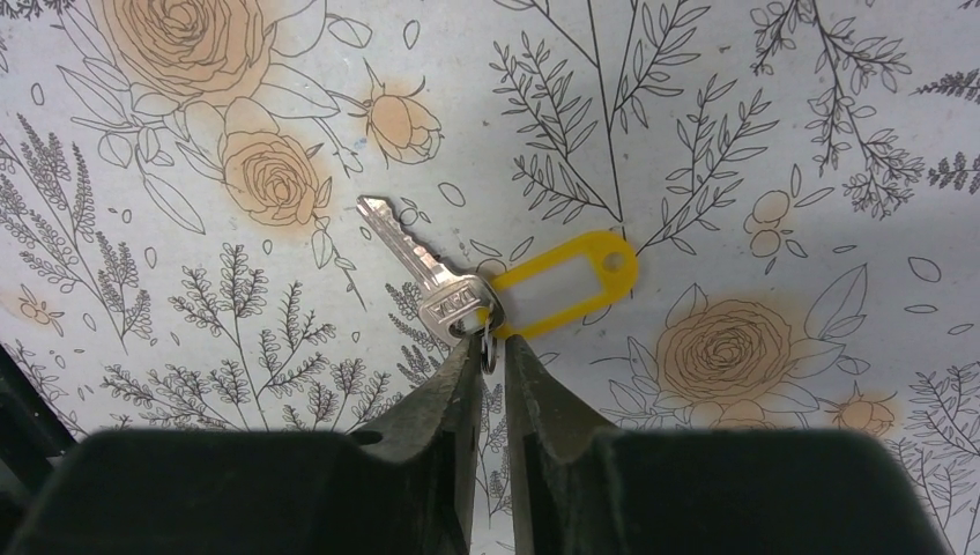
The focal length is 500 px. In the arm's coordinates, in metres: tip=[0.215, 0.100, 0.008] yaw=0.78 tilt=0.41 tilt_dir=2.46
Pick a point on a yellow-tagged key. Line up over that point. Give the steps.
Yellow-tagged key: at (573, 280)
Spot straight below the gripper: (493, 334)
Gap right in the picture: about 0.024 m
Gap up in the picture: about 0.019 m
Picture right, in the arm's axes = (cos(yaw), sin(yaw)) = (cos(0.78), sin(0.78)) = (0.711, 0.703)
Picture up, in the arm's axes = (-sin(yaw), cos(yaw)) = (-0.703, 0.711)
Move = gap right * picture right + gap up * picture up = 0.024 * (0.711, 0.703) + 0.019 * (-0.703, 0.711) = (0.004, 0.030) m
New position = tip + move = (0.215, 0.100) + (0.004, 0.030) = (0.219, 0.130) m
Length of the move = sqrt(0.004^2 + 0.030^2) = 0.030 m
Lined up before moving (within 0.02 m)? 0.030 >= 0.02, so no
